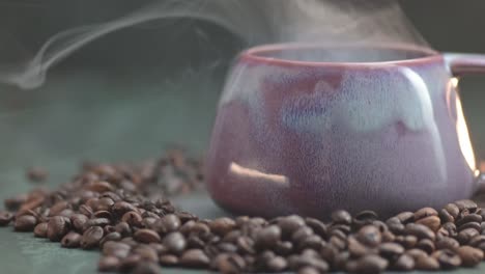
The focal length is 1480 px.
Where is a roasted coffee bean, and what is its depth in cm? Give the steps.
Position in the image: (194, 258)
Opposite edges: (180, 257), (209, 259)
Apparent size = √((209 - 180)² + (259 - 257)²) = 29 px
Physical size ≈ 1.0 cm
Distance = focal length · physical size / apparent size = 1480 · 1.0 / 29 = 51.0 cm
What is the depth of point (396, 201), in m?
0.564
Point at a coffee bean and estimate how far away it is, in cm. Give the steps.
Position in the image: (447, 258)
Opposite edges: (433, 253), (460, 264)
Apparent size = √((460 - 433)² + (264 - 253)²) = 29 px
Physical size ≈ 1.0 cm
Distance = focal length · physical size / apparent size = 1480 · 1.0 / 29 = 51.0 cm
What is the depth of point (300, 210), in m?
0.566
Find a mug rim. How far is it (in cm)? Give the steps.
Position in the image: (283, 61)
Opposite edges: (239, 55), (443, 57)
Apparent size = √((443 - 239)² + (57 - 55)²) = 204 px
Physical size ≈ 8.2 cm
Distance = focal length · physical size / apparent size = 1480 · 8.2 / 204 = 59.5 cm
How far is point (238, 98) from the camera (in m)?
0.585
